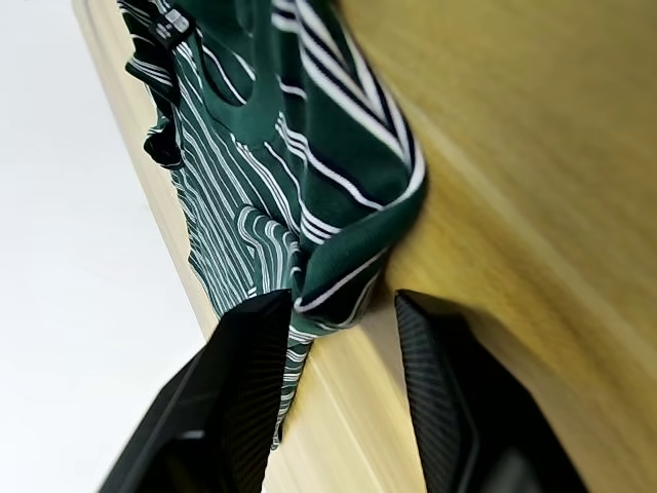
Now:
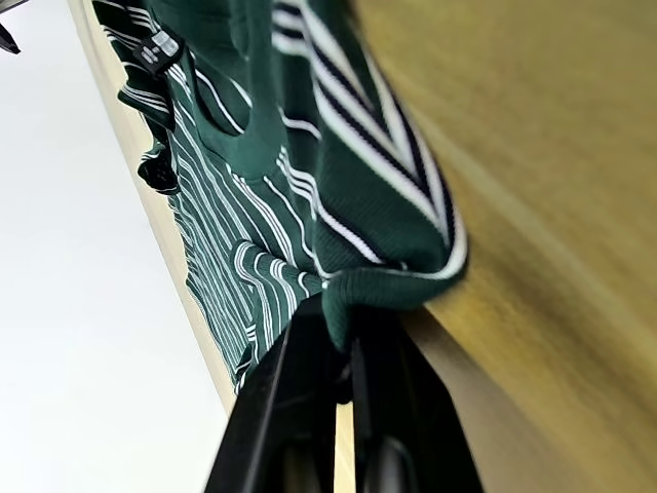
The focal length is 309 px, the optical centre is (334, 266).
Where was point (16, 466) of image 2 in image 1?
[25, 443]
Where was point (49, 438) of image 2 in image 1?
[57, 415]
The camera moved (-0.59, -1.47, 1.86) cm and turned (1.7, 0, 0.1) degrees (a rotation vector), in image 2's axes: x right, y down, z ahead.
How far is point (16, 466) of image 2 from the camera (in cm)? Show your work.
In image 1: (25, 443)
Lens distortion: too large to triangulate
Depth by eye ≈ 61.4 cm
